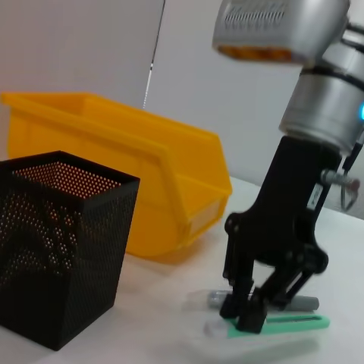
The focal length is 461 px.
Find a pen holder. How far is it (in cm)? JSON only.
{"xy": [61, 242], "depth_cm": 28.7}
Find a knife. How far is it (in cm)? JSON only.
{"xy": [297, 324], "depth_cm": 38.5}
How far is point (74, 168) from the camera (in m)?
0.355
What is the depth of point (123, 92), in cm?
77.2
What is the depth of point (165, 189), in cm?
41.9
